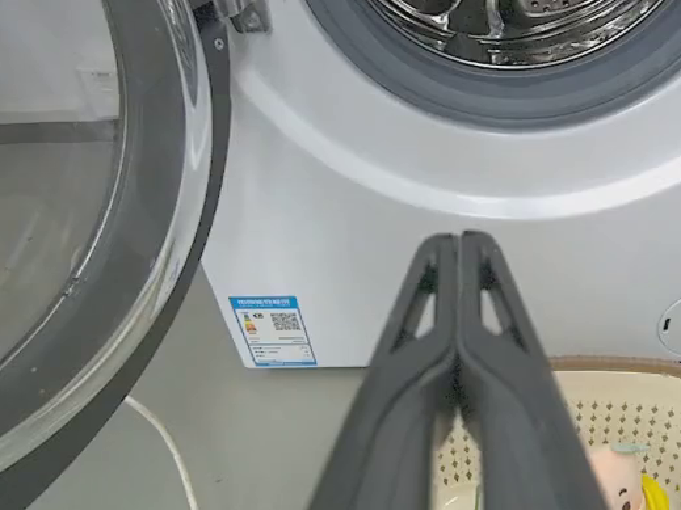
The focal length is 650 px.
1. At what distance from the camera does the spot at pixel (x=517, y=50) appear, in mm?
489 mm
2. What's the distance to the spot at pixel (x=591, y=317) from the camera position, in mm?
602 mm
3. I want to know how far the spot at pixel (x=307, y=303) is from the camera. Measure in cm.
65.3 cm
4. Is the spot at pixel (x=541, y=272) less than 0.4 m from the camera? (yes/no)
no
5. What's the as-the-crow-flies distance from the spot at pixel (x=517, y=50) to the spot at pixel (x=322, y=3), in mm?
156 mm
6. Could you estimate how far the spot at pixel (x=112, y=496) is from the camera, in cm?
69.7 cm
